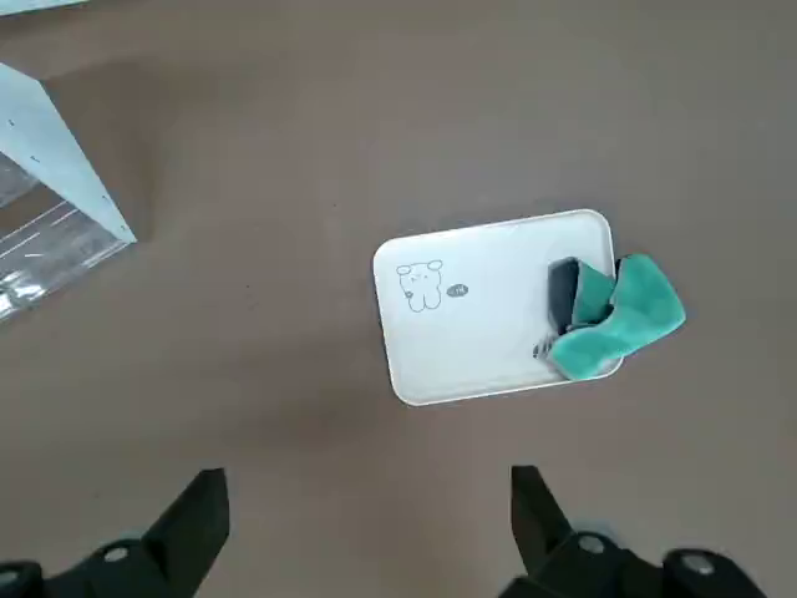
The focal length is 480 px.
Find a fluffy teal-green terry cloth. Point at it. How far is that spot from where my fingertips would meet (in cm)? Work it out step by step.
Where the fingertips would meet: at (373, 470), depth ≈ 15.6 cm
Fluffy teal-green terry cloth: at (645, 304), depth ≈ 60.0 cm
Forward = object depth - fingertip depth = 60.0 - 15.6 = 44.4 cm
Right of the fingertips ≈ 31.6 cm
Down from the fingertips ≈ -5.0 cm
Straight-line distance = √(forward² + right² + down²) = √(44.4² + 31.6² + (-5.0)²) = 54.7 cm
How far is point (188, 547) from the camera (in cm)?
11.3
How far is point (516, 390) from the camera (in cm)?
64.3
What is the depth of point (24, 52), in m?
0.61
